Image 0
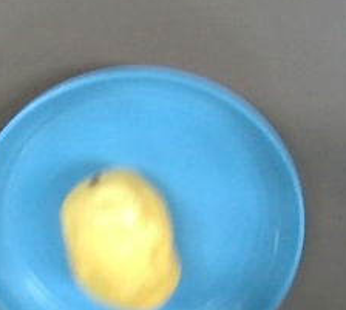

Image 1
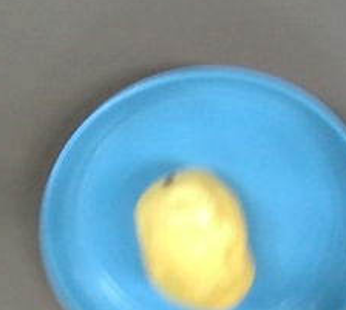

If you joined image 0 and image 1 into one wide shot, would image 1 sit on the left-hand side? Yes.
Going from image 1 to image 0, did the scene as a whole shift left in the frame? Yes.
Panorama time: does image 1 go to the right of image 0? No.
